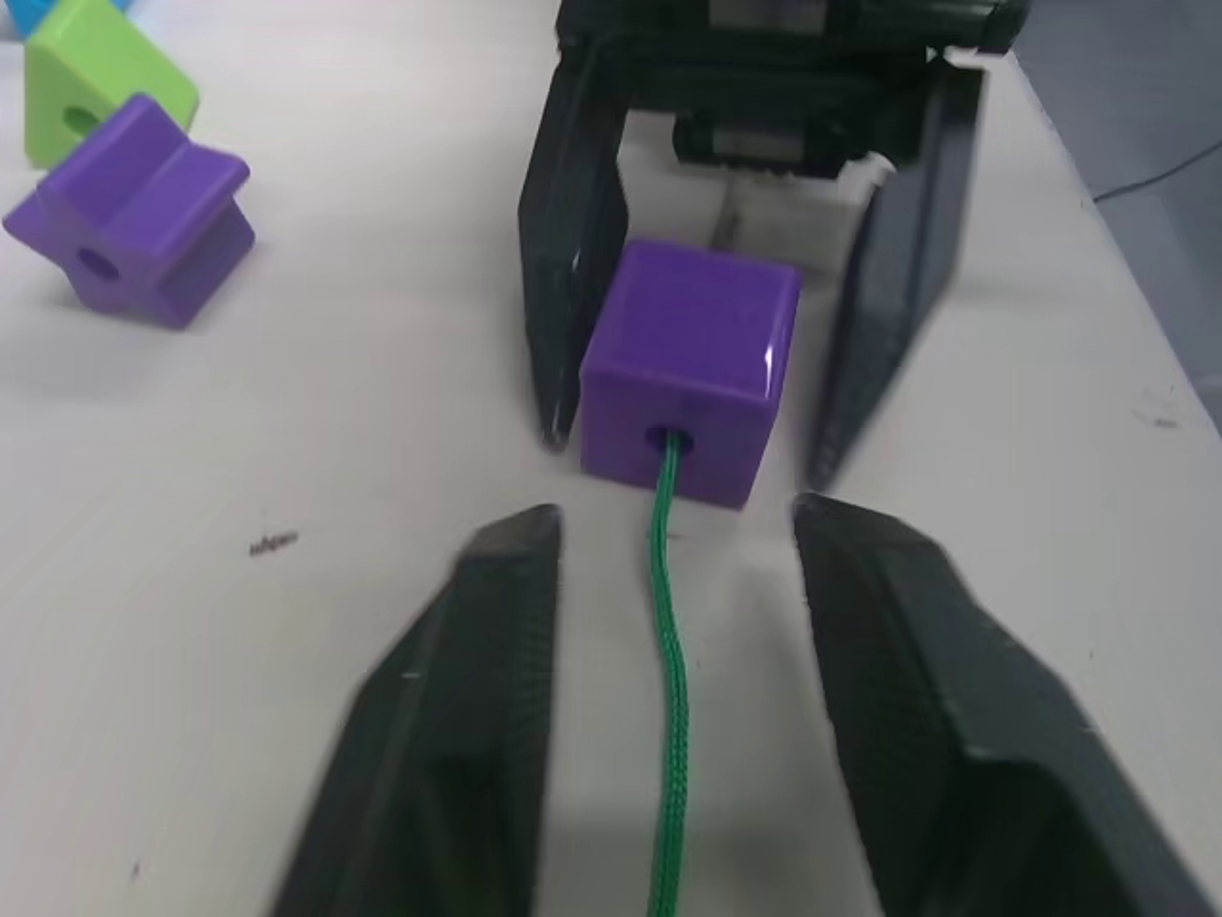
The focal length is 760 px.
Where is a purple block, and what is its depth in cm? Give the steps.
Pixel: (138, 218)
Edge pixels: (77, 292), (211, 151)
Size in the image = √((211 - 77)² + (292 - 151)²) = 195 px
Real size ≈ 3.7 cm
Depth = focal length · real size / size in the image = 760 · 3.7 / 195 = 14.4 cm
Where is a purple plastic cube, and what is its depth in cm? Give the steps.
Pixel: (690, 344)
Edge pixels: (588, 349), (780, 391)
Size in the image = √((780 - 588)² + (391 - 349)²) = 197 px
Real size ≈ 2.8 cm
Depth = focal length · real size / size in the image = 760 · 2.8 / 197 = 10.8 cm
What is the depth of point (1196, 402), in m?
0.14
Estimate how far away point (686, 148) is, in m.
0.15
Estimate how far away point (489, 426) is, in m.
0.13
